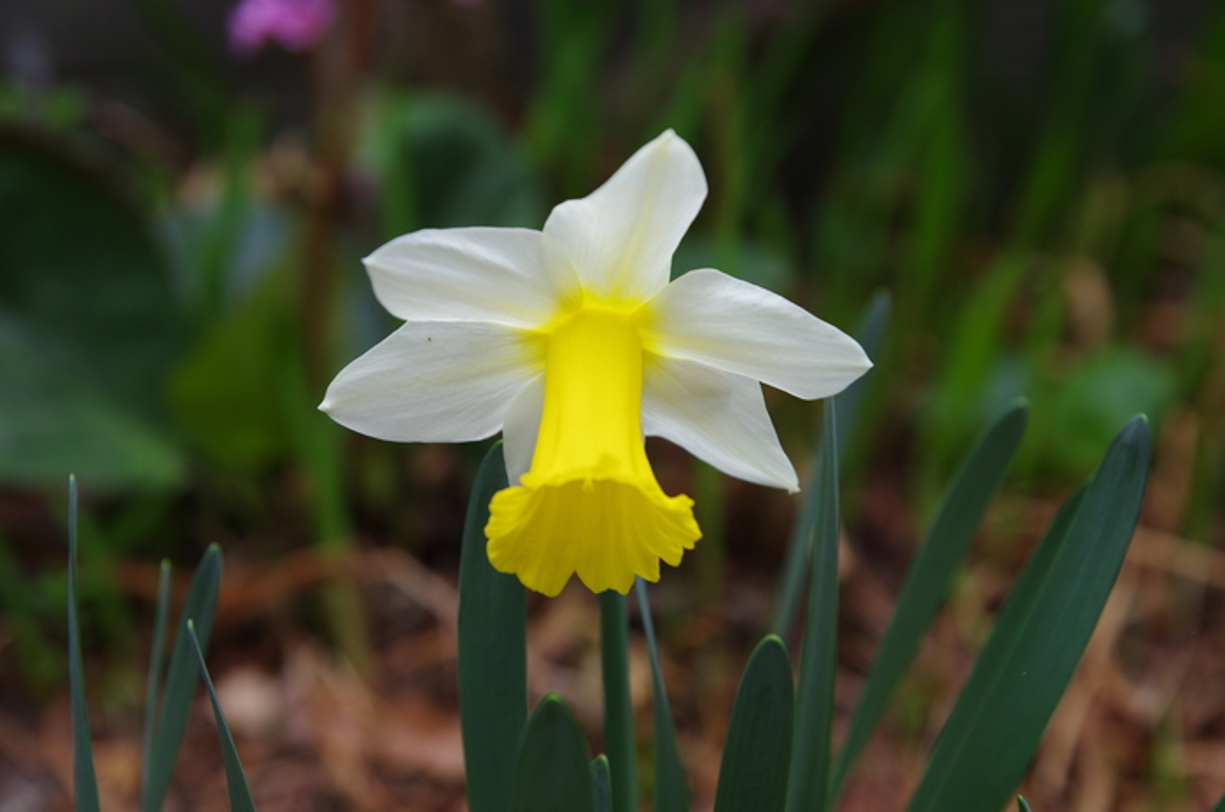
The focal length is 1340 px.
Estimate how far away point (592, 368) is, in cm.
18.4
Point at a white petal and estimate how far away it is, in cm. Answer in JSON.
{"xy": [753, 335], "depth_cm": 17.8}
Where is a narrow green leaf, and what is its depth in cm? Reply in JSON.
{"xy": [933, 578], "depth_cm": 21.7}
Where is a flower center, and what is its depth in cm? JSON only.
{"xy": [590, 473], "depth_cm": 17.5}
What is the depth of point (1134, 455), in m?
0.196
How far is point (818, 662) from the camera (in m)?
0.204
